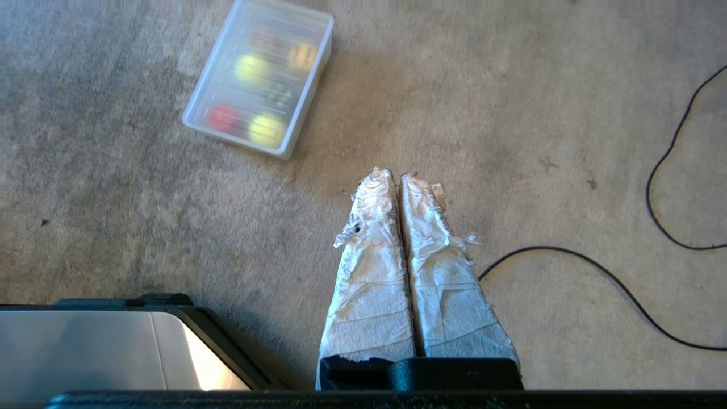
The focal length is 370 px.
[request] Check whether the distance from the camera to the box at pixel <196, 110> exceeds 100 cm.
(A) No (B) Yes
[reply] A
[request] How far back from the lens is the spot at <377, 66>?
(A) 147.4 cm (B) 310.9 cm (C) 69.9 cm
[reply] C
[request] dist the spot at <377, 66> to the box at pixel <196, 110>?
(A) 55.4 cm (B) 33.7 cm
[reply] B
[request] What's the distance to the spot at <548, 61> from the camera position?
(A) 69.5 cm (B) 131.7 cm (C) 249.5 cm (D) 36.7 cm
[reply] A
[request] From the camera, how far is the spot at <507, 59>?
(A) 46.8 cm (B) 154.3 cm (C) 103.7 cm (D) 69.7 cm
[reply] D
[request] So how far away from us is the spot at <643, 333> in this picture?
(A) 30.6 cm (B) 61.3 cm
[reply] B
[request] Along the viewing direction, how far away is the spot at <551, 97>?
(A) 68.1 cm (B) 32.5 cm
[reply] A
